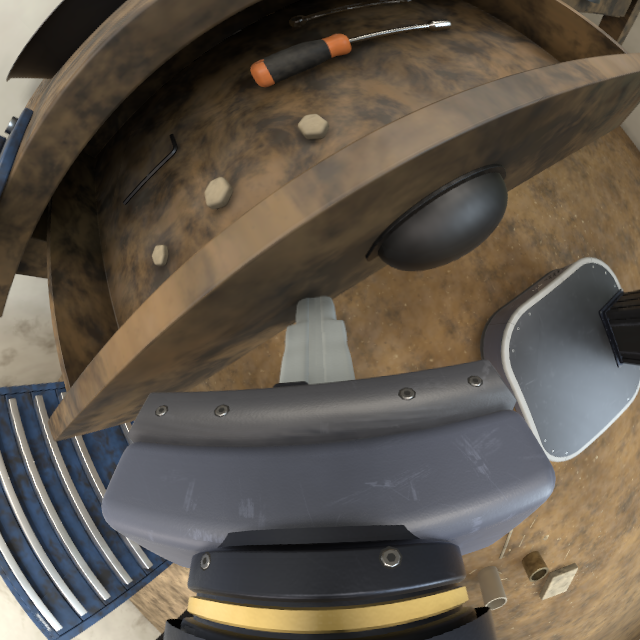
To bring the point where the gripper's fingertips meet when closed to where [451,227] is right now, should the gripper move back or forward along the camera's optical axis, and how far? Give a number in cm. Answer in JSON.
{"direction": "back", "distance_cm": 4.8}

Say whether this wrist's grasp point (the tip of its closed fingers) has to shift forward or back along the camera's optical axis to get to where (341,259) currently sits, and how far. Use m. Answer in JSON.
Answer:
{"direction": "back", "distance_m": 0.031}

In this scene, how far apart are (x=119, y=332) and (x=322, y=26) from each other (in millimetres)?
392

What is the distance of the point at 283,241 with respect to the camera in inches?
3.47

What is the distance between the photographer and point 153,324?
9.9cm

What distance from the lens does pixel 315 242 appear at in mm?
101

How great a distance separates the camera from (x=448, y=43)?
0.17 m

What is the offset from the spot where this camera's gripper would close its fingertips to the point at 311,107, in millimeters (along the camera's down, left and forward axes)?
(-187, 6, 37)

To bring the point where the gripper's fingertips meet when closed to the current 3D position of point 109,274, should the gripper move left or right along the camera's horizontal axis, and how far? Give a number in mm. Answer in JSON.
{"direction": "left", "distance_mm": 244}

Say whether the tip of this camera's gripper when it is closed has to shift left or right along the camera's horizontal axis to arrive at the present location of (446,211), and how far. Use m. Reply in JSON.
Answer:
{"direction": "right", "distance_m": 0.060}

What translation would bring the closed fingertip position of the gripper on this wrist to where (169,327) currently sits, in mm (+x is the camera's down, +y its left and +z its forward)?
(7, 57, -66)

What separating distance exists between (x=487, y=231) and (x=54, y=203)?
0.43 metres

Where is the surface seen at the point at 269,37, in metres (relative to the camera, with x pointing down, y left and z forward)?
(-0.367, 0.066, 0.225)

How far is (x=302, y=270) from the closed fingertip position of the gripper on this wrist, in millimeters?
47

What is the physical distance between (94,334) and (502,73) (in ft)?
1.58

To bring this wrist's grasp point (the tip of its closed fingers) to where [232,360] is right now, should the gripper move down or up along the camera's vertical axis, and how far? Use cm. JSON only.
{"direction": "down", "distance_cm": 3.7}

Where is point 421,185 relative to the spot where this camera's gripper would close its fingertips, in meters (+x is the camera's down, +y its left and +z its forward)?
(-0.049, -0.043, -0.066)

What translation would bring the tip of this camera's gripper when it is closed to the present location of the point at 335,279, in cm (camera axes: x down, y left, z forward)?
(-1.9, -1.1, -0.5)

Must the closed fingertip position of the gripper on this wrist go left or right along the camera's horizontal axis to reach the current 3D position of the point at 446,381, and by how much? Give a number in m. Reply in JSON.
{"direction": "right", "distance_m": 0.037}

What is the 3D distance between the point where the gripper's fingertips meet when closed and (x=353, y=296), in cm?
75.9
